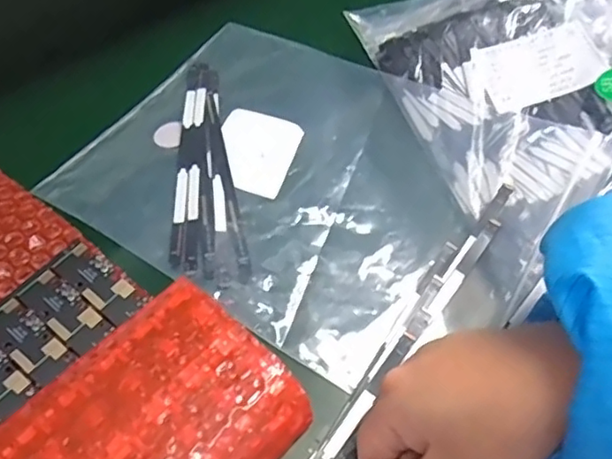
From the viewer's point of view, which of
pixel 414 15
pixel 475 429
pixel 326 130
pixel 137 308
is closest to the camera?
pixel 475 429

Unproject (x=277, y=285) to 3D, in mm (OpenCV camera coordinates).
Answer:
(-16, 30, 331)

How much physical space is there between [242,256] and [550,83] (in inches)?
8.63

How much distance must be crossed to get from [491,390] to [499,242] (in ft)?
0.444

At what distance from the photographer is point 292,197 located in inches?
14.37

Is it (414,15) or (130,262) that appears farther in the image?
(414,15)

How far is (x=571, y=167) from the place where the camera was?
36.0 cm

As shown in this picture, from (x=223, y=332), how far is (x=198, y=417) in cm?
4.2

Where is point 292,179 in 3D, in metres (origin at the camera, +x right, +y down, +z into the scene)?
(-0.008, -0.031, 0.374)

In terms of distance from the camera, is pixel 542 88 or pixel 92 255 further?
pixel 542 88

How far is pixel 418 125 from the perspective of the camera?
40.2 centimetres

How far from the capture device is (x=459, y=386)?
232 mm

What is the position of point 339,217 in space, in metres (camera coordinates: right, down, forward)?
(0.019, -0.007, 0.361)

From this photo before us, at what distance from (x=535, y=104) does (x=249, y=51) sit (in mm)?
195

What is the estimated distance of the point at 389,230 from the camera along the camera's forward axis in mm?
361

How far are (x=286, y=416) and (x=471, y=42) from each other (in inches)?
10.80

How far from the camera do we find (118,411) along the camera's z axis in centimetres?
26.2

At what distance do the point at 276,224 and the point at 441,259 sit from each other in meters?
0.095

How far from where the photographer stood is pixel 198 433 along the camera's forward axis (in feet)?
0.841

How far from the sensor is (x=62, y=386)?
272mm

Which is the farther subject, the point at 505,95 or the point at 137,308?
the point at 505,95

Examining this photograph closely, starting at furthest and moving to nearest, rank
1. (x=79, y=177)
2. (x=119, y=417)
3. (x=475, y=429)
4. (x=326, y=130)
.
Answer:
(x=326, y=130) > (x=79, y=177) > (x=119, y=417) > (x=475, y=429)

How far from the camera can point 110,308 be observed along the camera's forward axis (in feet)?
1.024
